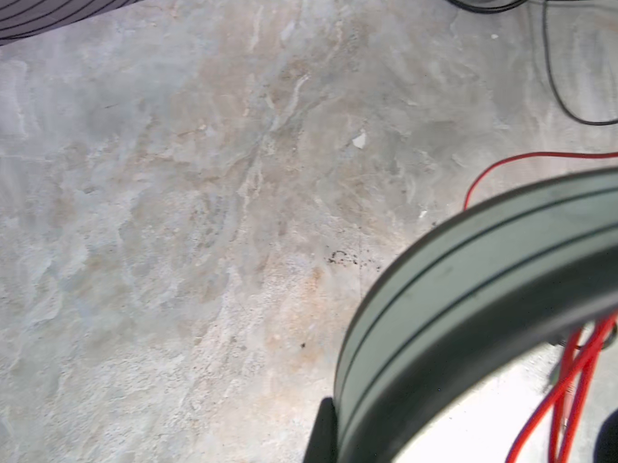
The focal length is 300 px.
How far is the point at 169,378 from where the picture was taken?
31.1 cm

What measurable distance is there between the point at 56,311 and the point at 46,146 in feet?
0.608

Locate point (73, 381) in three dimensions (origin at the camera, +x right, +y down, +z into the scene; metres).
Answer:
(-0.224, 0.136, 0.318)

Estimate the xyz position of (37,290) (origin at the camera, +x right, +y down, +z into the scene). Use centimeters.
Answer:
(-27.7, 5.7, 34.6)

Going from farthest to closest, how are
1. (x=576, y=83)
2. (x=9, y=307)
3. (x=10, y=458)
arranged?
(x=576, y=83)
(x=9, y=307)
(x=10, y=458)

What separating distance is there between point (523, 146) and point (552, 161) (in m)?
0.038

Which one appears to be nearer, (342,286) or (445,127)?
(342,286)

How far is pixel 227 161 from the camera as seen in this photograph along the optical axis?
0.374m

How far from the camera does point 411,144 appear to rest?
0.365 meters

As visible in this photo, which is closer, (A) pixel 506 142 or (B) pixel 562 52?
(A) pixel 506 142

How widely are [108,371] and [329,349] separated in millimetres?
216

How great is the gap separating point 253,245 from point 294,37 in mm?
274

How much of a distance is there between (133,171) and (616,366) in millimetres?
561

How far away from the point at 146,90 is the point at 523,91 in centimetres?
48.4

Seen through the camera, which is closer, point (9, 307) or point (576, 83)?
point (9, 307)

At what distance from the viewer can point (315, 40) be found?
41.7cm

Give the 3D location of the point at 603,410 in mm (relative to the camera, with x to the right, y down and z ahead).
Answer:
(292, 166, 269)

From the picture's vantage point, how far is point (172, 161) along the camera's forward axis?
0.379 m

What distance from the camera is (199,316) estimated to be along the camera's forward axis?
1.070ft

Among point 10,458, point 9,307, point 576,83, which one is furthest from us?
point 576,83

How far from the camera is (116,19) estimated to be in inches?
17.48

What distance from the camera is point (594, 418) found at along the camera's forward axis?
26.8 cm

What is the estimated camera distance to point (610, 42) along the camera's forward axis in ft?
1.277
